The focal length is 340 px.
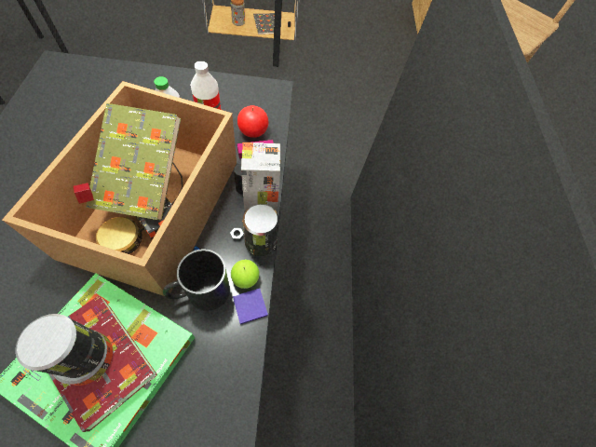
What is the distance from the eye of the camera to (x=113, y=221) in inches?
29.10

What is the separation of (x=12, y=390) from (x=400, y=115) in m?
1.077

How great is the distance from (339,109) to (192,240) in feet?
4.665

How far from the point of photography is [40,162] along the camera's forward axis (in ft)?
2.765

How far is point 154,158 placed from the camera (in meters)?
0.689

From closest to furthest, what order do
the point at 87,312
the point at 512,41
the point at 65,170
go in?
the point at 512,41
the point at 87,312
the point at 65,170

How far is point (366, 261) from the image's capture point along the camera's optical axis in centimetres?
122.7

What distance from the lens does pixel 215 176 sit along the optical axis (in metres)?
0.771

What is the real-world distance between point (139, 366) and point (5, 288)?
352 mm

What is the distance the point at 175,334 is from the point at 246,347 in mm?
137

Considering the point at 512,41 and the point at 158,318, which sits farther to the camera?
the point at 158,318

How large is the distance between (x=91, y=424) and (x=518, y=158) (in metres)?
0.755

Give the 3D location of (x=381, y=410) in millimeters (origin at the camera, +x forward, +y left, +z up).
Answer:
(920, -223, -500)

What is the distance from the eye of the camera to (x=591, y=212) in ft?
5.658

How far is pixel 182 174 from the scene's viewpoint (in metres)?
0.862

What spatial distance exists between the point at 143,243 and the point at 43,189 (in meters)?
0.211

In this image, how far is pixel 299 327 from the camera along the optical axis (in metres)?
1.310

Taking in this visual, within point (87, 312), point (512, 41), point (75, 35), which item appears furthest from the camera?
point (75, 35)

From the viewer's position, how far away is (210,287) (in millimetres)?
728

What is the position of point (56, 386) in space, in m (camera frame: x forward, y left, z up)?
(0.563, 0.396, -0.268)

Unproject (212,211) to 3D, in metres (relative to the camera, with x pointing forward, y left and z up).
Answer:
(0.822, 0.204, 0.028)

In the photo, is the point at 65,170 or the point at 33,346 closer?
the point at 33,346
